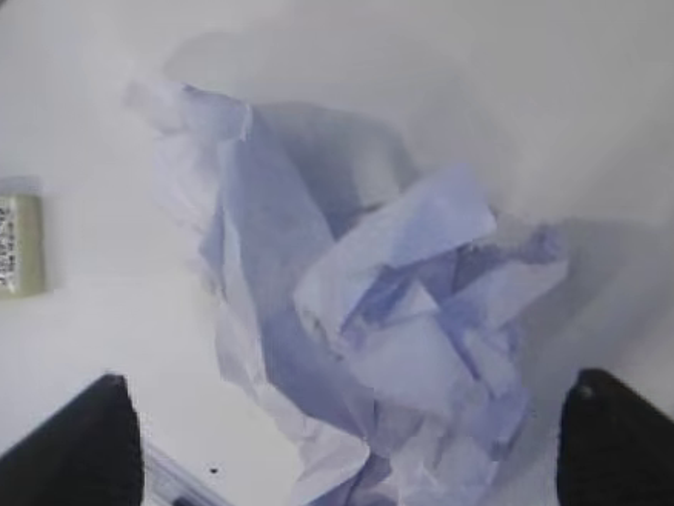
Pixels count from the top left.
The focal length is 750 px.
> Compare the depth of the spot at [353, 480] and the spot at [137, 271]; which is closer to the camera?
Comparing the spot at [353, 480] with the spot at [137, 271], the nearer to the camera is the spot at [353, 480].
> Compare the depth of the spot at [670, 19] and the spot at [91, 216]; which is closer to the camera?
Comparing the spot at [670, 19] with the spot at [91, 216], the nearer to the camera is the spot at [670, 19].
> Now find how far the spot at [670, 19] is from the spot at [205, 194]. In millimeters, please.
The distance of the spot at [205, 194] from the spot at [670, 19] is about 137 mm.
